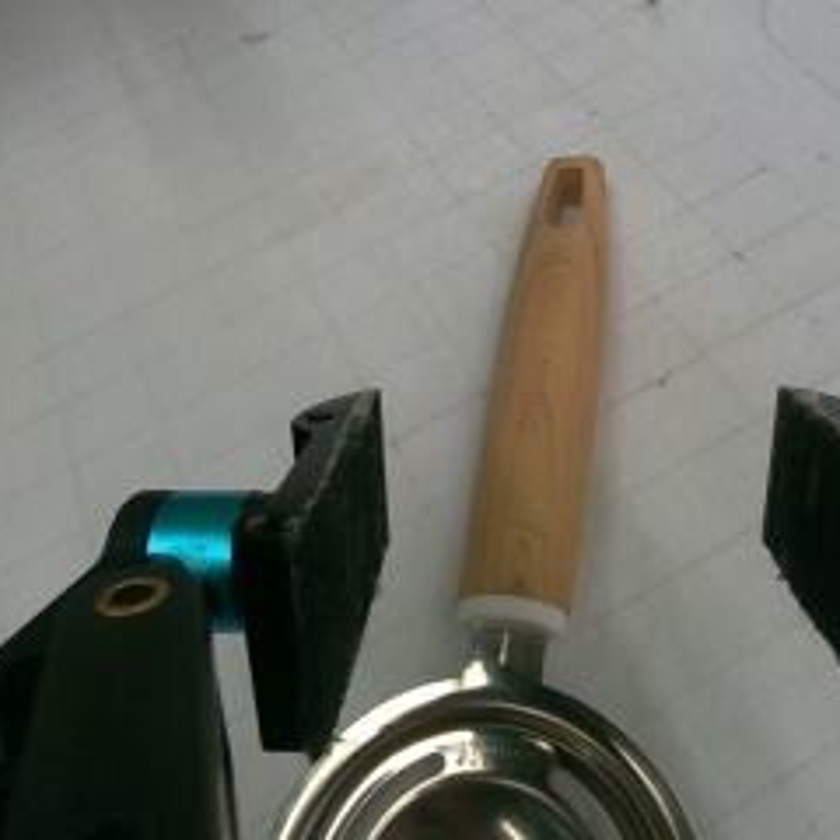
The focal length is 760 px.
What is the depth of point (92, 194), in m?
0.238
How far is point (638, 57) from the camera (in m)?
0.227
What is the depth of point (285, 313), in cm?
20.0
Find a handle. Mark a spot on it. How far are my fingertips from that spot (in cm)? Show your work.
Where the fingertips would meet: pixel (561, 462), depth ≈ 11.2 cm
Handle: pixel (554, 369), depth ≈ 15.6 cm
Ahead = object depth - fingertip depth = 15.6 - 11.2 = 4.4 cm
Right of the fingertips ≈ 0.2 cm
Down from the fingertips ≈ -1.7 cm
Total distance = √(ahead² + right² + down²) = √(4.4² + 0.2² + (-1.7)²) = 4.7 cm
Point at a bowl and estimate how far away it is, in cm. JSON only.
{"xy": [484, 789], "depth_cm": 11.3}
